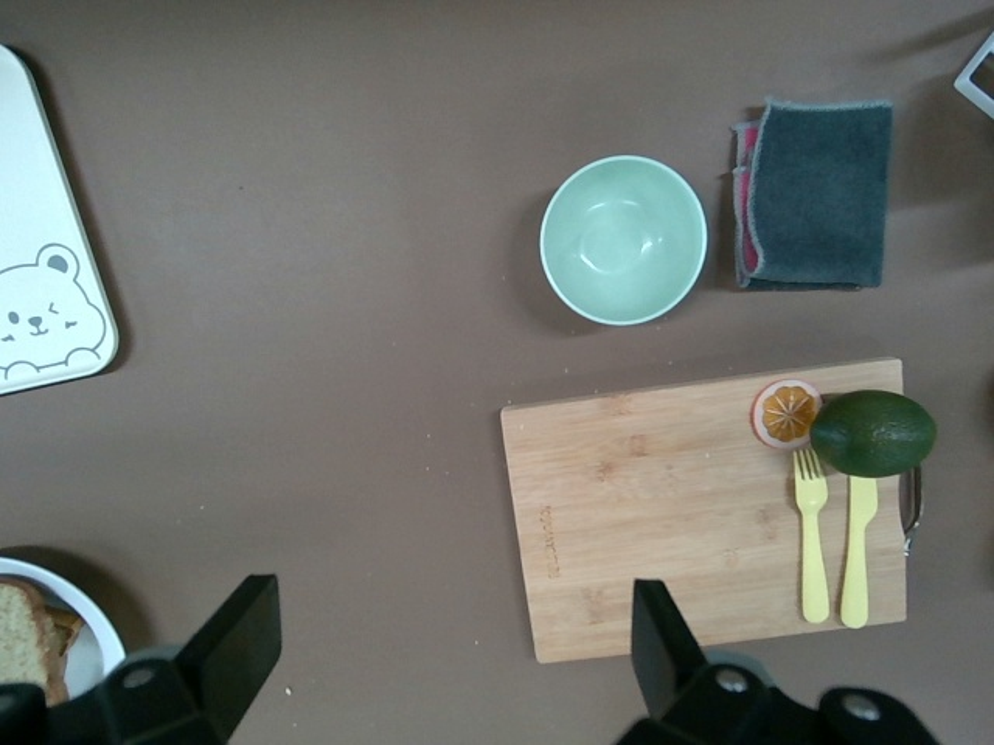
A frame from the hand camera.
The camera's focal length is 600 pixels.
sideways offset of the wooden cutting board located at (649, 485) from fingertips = right by 14 centimeters
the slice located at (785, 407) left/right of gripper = right
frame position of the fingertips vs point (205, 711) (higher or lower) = higher
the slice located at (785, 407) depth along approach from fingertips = 32 centimeters
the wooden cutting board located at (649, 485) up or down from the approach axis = down
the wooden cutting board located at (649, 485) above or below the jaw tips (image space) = above
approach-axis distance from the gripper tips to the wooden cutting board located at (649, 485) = 34 centimeters
